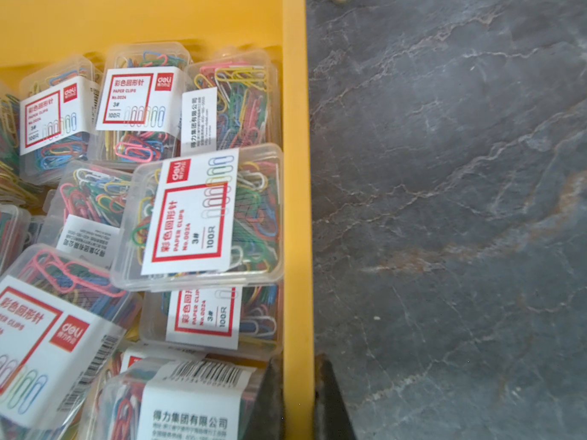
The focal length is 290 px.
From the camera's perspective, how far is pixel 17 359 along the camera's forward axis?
111 millimetres

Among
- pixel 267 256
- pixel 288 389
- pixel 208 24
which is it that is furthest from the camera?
pixel 208 24

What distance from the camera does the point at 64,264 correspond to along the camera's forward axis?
5.22 inches

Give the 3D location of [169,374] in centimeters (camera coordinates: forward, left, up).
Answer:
(10.8, 4.5, -5.3)

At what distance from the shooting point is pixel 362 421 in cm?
13.6

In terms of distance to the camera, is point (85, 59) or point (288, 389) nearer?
point (288, 389)

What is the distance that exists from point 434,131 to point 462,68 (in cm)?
3.7

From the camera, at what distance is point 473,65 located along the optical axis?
0.487 ft

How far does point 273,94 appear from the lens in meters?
0.144

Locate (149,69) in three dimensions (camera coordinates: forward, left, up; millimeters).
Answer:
(157, 80, 78)

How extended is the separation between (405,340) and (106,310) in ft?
0.439

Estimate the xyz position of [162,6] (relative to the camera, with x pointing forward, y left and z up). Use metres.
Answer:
(0.149, 0.070, 0.106)

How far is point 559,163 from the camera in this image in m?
0.133

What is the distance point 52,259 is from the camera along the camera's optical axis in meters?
0.135

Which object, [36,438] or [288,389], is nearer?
[288,389]

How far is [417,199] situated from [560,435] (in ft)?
0.348

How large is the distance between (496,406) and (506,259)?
59 millimetres

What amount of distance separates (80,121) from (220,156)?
4.22 inches

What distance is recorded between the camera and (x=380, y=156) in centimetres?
15.3

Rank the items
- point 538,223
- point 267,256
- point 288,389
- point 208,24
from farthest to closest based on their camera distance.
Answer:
point 208,24
point 538,223
point 267,256
point 288,389

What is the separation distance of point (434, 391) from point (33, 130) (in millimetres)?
252

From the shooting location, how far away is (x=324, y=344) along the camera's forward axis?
0.145m

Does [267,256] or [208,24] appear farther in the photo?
[208,24]
